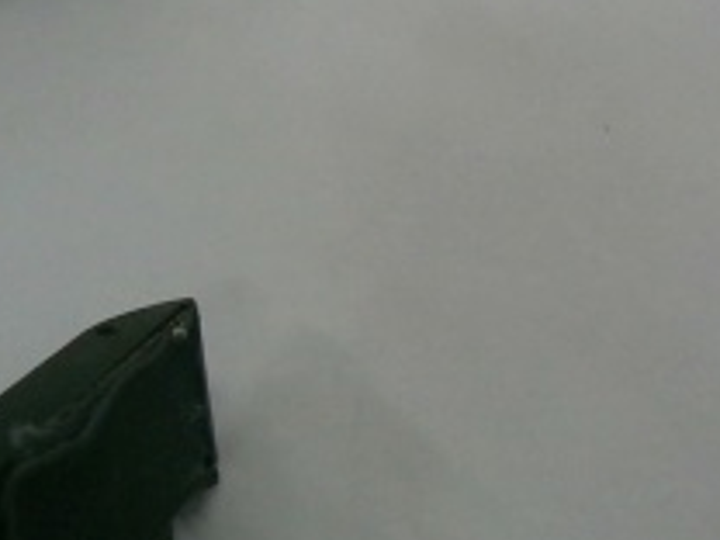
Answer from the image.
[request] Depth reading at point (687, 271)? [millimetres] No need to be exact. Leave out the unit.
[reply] 105
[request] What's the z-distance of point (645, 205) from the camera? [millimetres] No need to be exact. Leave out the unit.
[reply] 112
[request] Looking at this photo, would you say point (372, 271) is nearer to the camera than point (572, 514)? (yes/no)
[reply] no
